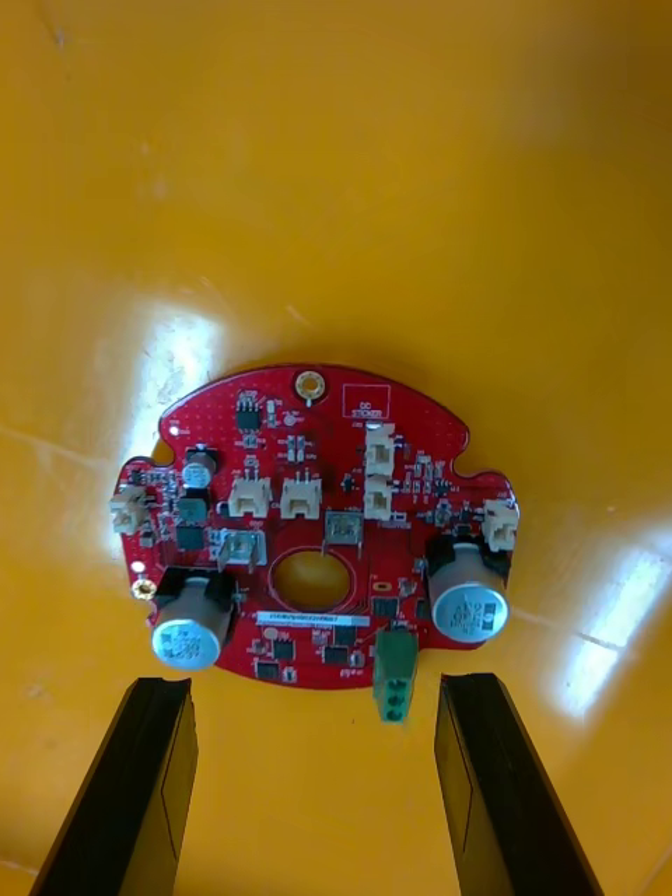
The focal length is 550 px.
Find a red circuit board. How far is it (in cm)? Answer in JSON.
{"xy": [388, 574], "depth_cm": 13.1}
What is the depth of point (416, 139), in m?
0.112
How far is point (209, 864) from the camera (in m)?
0.175
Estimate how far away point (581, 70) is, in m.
0.106
